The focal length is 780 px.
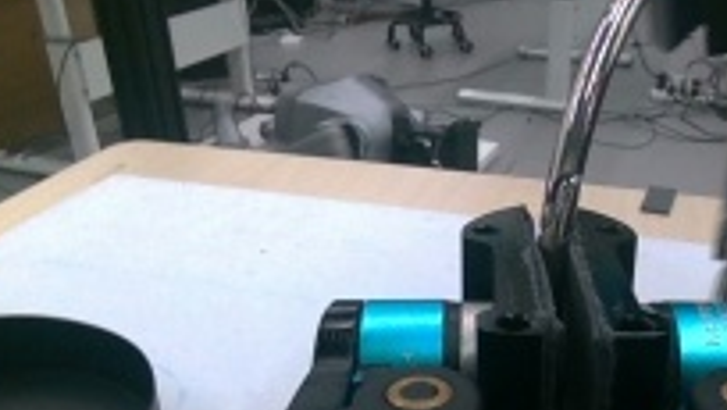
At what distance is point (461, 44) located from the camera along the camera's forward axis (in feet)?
11.259

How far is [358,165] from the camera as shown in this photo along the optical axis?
62.9cm

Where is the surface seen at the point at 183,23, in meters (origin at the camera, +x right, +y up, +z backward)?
(-0.521, 0.533, -2.439)

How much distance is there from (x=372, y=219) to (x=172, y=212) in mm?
133

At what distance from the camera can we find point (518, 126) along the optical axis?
2.511 meters

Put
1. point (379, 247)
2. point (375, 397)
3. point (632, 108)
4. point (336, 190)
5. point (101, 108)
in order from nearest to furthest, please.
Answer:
point (375, 397) < point (379, 247) < point (336, 190) < point (101, 108) < point (632, 108)

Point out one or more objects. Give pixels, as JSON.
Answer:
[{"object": "silver ring", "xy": [593, 108]}]

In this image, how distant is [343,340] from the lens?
87 millimetres

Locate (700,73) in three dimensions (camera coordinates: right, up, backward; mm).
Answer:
(1247, 494, -2771)

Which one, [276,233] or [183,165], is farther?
[183,165]

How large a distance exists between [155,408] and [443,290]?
0.169 metres

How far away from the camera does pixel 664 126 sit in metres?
2.479

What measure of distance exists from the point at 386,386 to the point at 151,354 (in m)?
0.323

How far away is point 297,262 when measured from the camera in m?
0.448

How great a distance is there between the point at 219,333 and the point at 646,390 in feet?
1.082

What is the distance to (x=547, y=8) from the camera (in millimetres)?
4190

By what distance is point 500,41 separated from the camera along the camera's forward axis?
3569mm

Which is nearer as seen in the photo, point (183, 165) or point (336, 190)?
point (336, 190)
